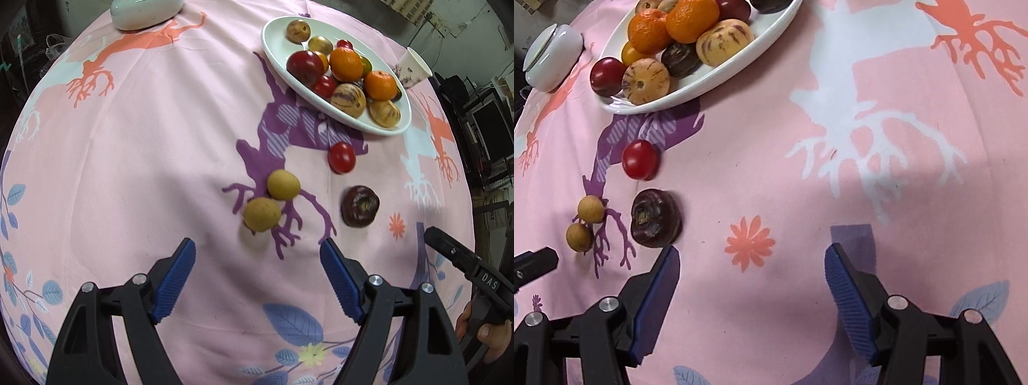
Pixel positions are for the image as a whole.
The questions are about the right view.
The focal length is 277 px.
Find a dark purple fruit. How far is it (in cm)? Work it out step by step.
Pixel: (655, 217)
Opposite edges: (656, 248), (658, 189)
Apparent size = √((658 − 656)² + (248 − 189)²) = 59 px
True size ≈ 4.1 cm
Depth = focal length × true size / apparent size = 277 × 4.1 / 59 = 19.2 cm
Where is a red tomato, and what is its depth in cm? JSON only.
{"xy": [640, 159], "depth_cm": 20.3}
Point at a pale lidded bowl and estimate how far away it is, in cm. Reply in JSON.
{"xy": [552, 56], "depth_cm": 35.7}
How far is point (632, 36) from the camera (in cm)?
21.4
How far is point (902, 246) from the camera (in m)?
0.131
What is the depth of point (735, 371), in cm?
14.2
